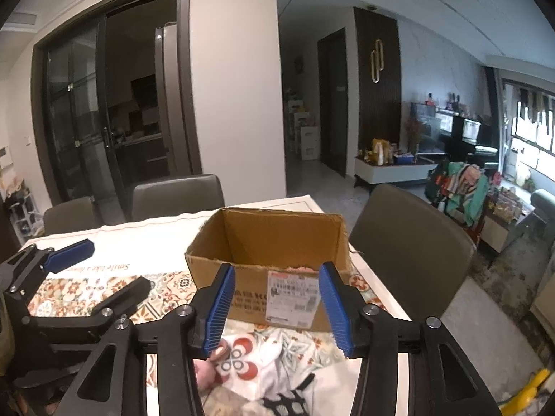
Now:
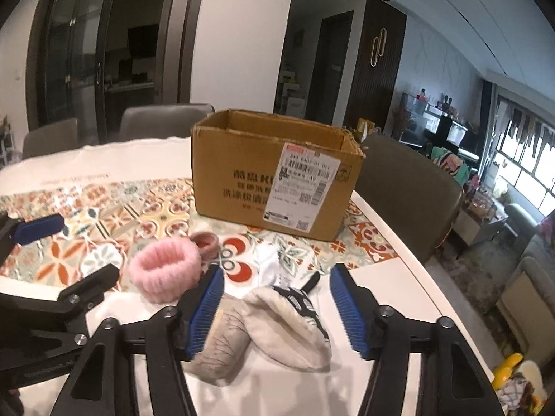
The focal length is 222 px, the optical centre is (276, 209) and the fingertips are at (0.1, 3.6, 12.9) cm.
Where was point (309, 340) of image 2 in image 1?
out of view
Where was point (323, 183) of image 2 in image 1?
[313, 297]
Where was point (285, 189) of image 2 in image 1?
[279, 302]
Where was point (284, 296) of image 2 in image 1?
[272, 408]
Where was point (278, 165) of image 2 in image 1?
[268, 287]
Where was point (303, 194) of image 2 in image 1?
[297, 305]
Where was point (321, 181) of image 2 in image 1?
[311, 296]
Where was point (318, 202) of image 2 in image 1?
[312, 309]
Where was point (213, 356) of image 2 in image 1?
out of view
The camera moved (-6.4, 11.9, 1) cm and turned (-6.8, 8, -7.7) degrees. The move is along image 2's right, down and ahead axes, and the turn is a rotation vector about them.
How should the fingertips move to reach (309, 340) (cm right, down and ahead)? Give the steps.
In image 1: out of view, so can't triangulate
Estimated depth ≈ 16.0 cm
Right of the camera ≈ 2.7 cm
Down from the camera ≈ 10.9 cm
From the fingertips = (right, down, depth) - fingertips = (2.7, 10.9, 16.0) - (0.1, 3.6, 12.9) = (2.6, 7.3, 3.1) cm
Would the fingertips close on that exact spot? no
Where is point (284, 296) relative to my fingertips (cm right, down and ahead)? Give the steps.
In image 1: (272, 408)
Lens distortion: too large to triangulate
Estimated depth ≈ 18.2 cm
Right of the camera ≈ 0.7 cm
Down from the camera ≈ 7.5 cm
From the fingertips = (right, down, depth) - fingertips = (0.7, 7.5, 18.2) - (0.1, 3.6, 12.9) = (0.6, 3.9, 5.3) cm
Would the fingertips close on that exact spot? no
